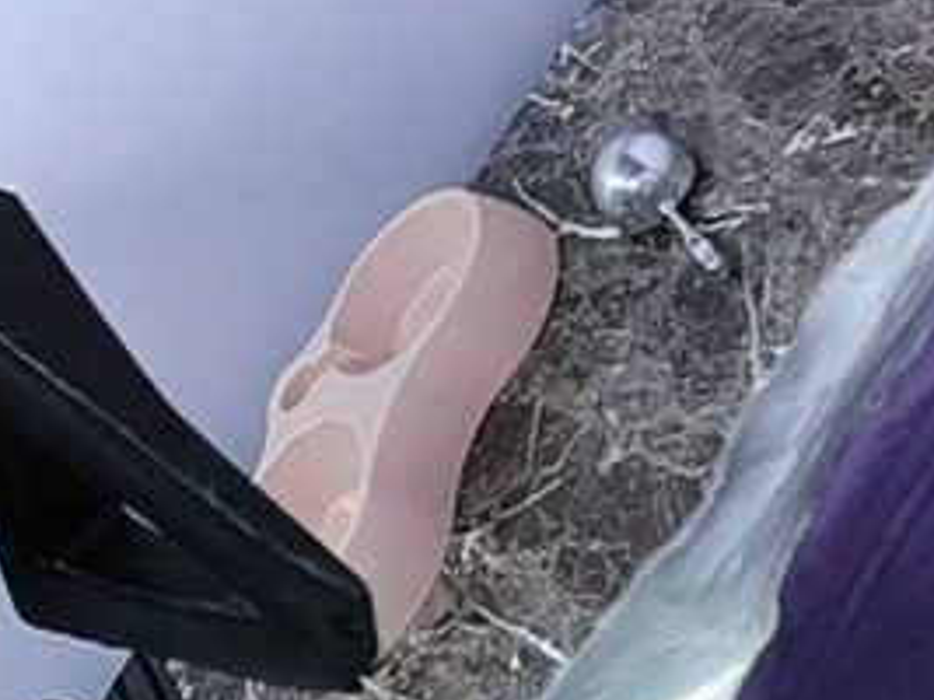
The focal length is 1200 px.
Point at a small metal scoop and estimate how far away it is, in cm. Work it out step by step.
Position in the image: (638, 173)
Edges: (607, 219), (687, 194)
Size in pixels = sqrt((687 - 607)**2 + (219 - 194)**2) = 84 px
Physical size ~ 4.5 cm
Depth = focal length * physical size / size in pixels = 1200 * 4.5 / 84 = 64.3 cm
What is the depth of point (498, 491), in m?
0.62
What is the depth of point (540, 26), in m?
0.85
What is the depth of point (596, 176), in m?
0.64
